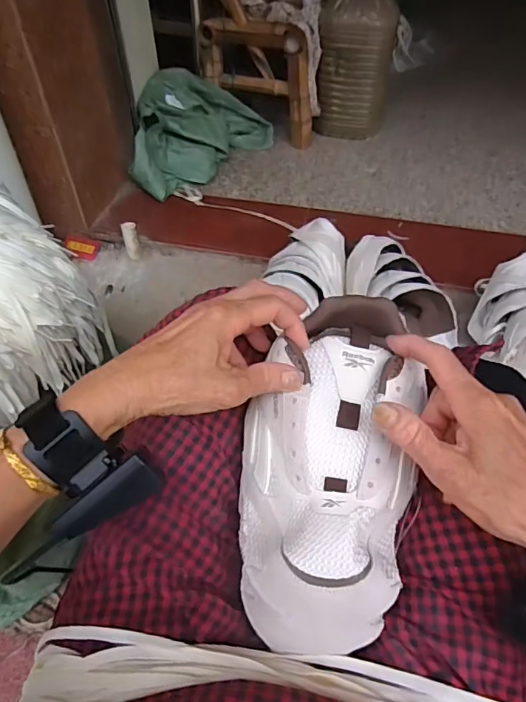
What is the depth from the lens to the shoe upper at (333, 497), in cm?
35.7
